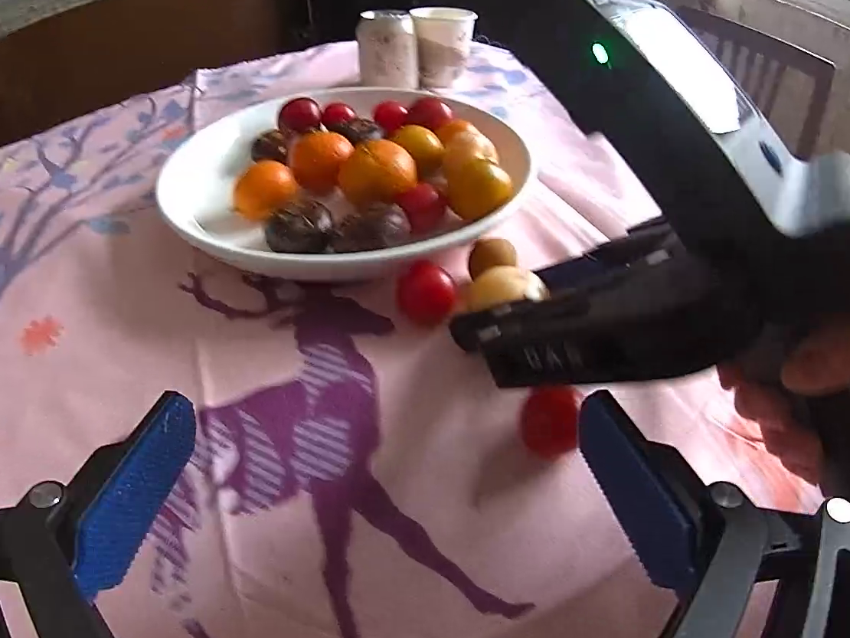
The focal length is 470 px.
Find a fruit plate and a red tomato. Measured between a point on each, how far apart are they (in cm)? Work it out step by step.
Fruit plate: pixel (198, 177), depth ≈ 32.5 cm
Red tomato: pixel (423, 288), depth ≈ 22.4 cm
Difference in the image plane ≈ 17.3 cm
Depth difference = 32.5 − 22.4 = 10.1 cm
Total distance = √(difference in the image plane² + depth difference²) = √(17.3² + 10.1²) = 20.0 cm
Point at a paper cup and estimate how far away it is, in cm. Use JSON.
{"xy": [445, 28], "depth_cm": 45.6}
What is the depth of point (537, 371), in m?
0.13
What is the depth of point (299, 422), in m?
0.19
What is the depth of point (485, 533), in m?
0.15
